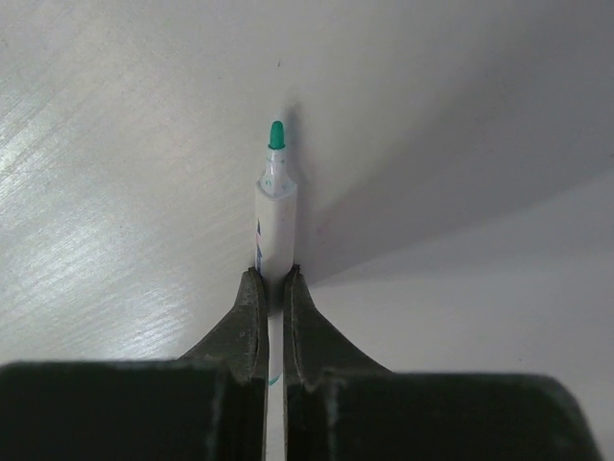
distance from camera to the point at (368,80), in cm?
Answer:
It's roughly 10.9 centimetres from the lens.
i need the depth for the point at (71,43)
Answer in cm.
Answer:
Roughly 10.4 centimetres from the viewpoint.
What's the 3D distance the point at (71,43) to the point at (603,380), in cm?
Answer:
~23.4 centimetres
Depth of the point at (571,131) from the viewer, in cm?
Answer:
Estimated at 11.7 centimetres.
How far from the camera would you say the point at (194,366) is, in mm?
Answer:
Roughly 34 millimetres from the viewpoint.
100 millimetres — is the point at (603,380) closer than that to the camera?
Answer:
no
